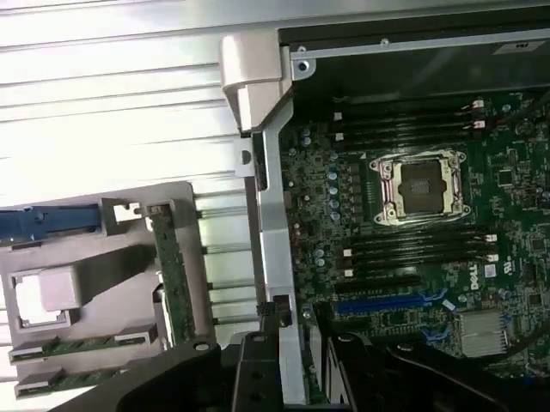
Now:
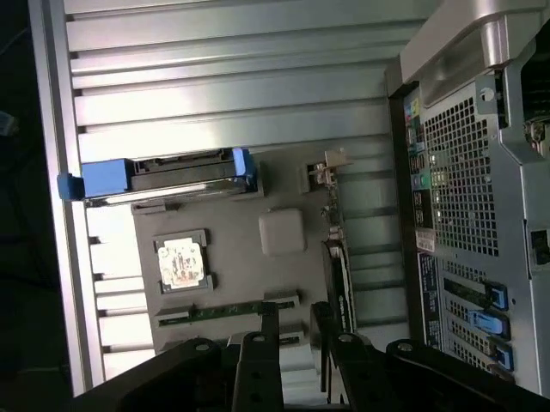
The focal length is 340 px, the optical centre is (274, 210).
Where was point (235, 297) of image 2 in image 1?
[96, 330]
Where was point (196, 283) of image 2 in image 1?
[54, 318]
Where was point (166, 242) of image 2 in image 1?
[24, 278]
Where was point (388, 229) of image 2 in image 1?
[250, 263]
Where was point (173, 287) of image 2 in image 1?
[31, 322]
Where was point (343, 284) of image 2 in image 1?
[164, 327]
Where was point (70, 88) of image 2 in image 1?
out of view
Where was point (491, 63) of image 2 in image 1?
[243, 128]
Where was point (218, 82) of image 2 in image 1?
[80, 121]
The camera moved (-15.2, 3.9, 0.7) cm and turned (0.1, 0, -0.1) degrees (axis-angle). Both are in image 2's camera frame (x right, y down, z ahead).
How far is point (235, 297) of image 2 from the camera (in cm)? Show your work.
Match in image 1: (96, 330)
Lens distortion: small
Without the rotation = (96, 330) rotated by (-0.1, 0, 0.1) degrees = (96, 330)
Parallax in x = 96 - 235 = -139 px
Pixels from centre = 96 - 274 = -178 px
Depth = (focal length * move right - pixels from centre * move ahead) / parallax = (340 * (-15.2) - (-178) * 0.7) / (-139) = (-5168 - (-124.6)) / (-139) = -5043.4 / (-139) = 36.3 cm
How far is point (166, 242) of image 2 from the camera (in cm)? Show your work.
Match in image 1: (24, 278)
Lens distortion: small
Without the rotation = (24, 278) rotated by (-0.1, 0, 0.1) degrees = (24, 278)
Parallax in x = 24 - 166 = -142 px
Pixels from centre = 24 - 274 = -250 px
Depth = (focal length * move right - pixels from centre * move ahead) / parallax = (340 * (-15.2) - (-250) * 0.7) / (-142) = (-5168 - (-175)) / (-142) = -4993 / (-142) = 35.2 cm
